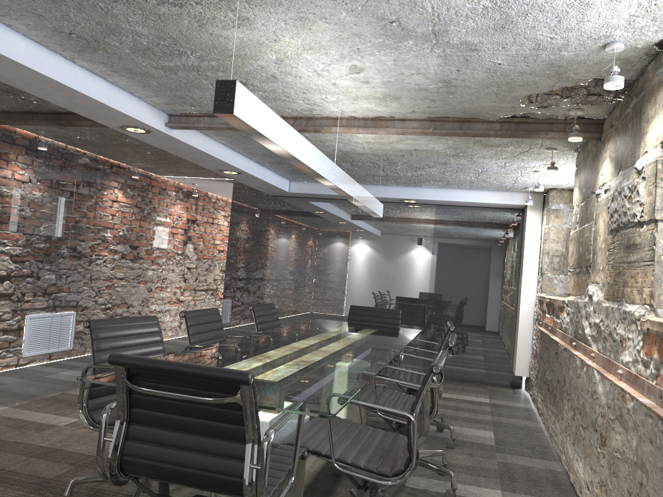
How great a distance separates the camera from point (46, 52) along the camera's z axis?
2930mm

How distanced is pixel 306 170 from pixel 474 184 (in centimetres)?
347

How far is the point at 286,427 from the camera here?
8.03 ft

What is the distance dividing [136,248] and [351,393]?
12.7 ft

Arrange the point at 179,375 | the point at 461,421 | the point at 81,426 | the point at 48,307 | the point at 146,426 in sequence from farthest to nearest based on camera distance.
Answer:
1. the point at 461,421
2. the point at 48,307
3. the point at 81,426
4. the point at 146,426
5. the point at 179,375

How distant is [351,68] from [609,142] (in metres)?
1.47

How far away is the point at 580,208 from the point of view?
386 cm

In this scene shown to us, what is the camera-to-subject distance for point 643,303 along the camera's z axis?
2292 mm

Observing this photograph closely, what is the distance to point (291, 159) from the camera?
2.59m

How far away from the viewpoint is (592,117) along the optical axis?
331 centimetres

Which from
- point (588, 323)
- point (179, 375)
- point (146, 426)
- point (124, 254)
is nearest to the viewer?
point (179, 375)

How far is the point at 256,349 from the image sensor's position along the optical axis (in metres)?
2.95

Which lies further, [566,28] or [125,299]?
[125,299]

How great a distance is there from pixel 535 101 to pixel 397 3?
4.49 ft

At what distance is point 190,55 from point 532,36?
5.30 ft

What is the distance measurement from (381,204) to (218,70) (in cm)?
213

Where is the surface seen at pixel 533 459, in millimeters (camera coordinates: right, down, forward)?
(1347, 1407, 3835)

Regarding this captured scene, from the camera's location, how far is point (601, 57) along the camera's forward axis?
96.7 inches

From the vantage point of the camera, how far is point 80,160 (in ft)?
15.0

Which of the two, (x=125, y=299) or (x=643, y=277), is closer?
(x=643, y=277)

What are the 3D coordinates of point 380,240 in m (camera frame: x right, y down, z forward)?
(0.59, -0.10, 6.91)

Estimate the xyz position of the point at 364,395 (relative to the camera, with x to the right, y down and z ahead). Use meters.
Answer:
(0.19, 0.82, 3.21)
